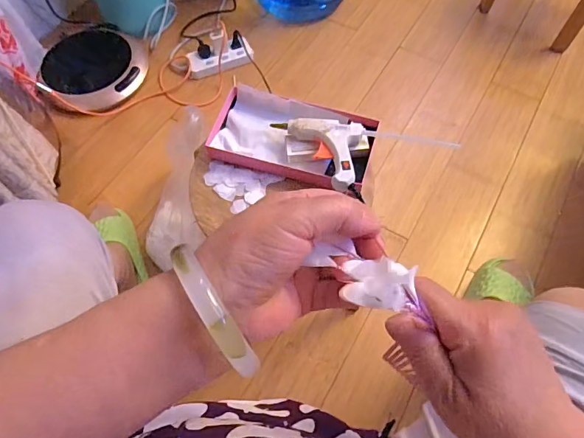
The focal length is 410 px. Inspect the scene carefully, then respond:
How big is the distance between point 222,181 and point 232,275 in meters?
0.380

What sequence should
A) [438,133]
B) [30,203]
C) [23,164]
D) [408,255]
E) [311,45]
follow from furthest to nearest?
[311,45]
[438,133]
[408,255]
[23,164]
[30,203]

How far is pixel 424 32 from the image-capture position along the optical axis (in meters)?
1.094

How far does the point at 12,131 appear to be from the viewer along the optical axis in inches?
28.18

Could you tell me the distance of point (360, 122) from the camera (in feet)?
1.900

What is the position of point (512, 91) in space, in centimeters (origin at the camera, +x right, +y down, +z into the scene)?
(54.5, -31.4, 101.9)

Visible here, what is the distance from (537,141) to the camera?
95.0cm

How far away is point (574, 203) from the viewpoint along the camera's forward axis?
0.878 meters

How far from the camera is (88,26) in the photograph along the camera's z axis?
107.8 centimetres

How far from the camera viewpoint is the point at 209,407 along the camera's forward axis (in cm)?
34.4

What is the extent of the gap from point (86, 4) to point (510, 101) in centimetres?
108.9

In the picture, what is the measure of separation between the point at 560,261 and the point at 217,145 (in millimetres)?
703

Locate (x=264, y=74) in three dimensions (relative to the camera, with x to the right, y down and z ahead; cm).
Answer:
(-6.9, -36.1, 102.9)

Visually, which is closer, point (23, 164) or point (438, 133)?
point (23, 164)

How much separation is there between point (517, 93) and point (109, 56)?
1.071m

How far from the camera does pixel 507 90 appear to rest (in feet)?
3.345

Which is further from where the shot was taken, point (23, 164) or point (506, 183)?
point (506, 183)

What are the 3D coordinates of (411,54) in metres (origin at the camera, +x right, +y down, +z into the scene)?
(0.308, -0.423, 1.062)

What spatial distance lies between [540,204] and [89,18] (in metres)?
1.180

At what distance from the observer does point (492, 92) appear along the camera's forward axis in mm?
1017

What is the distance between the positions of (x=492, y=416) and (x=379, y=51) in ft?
3.317

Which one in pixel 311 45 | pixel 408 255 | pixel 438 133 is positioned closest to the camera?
pixel 408 255

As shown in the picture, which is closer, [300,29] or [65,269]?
[65,269]
